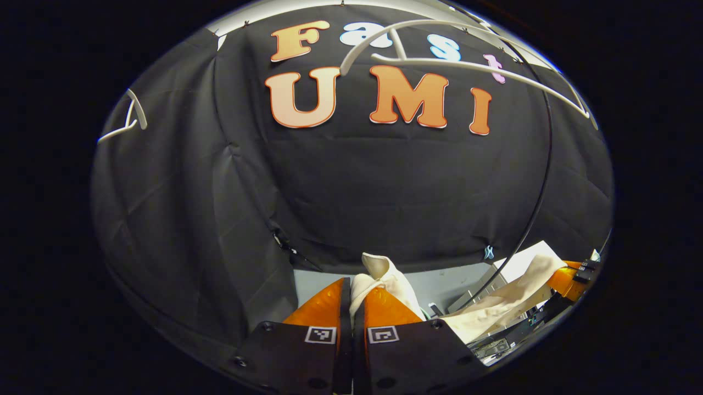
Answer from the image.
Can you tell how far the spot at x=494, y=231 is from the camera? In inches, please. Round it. Estimated at 34 inches.
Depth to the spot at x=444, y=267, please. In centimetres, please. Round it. It's roughly 102 centimetres from the lens.
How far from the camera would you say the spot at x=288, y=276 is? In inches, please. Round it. Around 36 inches.
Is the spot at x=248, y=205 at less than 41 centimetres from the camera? No.
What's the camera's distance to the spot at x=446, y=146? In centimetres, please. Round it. 68 centimetres, roughly.
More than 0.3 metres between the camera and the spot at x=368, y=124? Yes.
